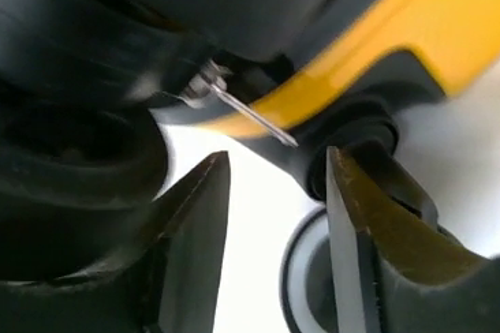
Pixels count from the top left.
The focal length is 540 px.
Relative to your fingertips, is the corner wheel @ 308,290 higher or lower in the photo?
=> lower
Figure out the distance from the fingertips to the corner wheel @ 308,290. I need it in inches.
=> approx. 2.2 in
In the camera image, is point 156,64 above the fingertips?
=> yes
